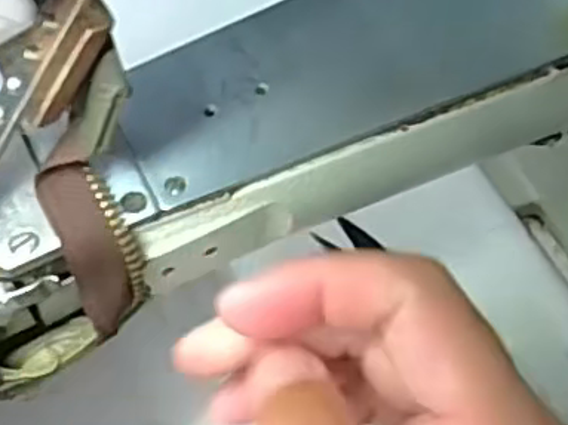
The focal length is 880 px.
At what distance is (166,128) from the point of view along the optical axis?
23.4 cm

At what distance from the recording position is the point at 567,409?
13.17 inches

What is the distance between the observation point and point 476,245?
1.185ft

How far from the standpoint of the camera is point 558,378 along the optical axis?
33.6cm

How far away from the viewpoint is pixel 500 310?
344 mm

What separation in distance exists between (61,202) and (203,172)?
0.037 m

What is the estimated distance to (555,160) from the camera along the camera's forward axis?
0.366m

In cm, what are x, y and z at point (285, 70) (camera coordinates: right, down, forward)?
(0.1, -3.9, 24.3)

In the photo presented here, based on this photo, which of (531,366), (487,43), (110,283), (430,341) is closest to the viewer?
(430,341)

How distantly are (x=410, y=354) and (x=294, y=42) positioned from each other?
101 millimetres

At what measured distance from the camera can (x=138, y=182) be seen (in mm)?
225

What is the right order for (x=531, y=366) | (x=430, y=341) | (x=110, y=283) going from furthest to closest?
(x=531, y=366) > (x=110, y=283) > (x=430, y=341)

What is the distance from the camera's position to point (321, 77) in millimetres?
241

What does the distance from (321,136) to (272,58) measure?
1.12 inches

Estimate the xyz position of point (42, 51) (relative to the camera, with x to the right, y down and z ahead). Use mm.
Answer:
(-50, -33, 185)

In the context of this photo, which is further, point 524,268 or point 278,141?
point 524,268

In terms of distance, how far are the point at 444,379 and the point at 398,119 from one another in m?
0.083

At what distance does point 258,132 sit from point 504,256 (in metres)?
0.163

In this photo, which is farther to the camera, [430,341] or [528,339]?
[528,339]

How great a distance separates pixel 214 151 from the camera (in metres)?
0.231

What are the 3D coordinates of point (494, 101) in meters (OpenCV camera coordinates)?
(0.059, -0.031, 0.247)

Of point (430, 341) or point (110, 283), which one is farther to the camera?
point (110, 283)

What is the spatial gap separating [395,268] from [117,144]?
84 mm
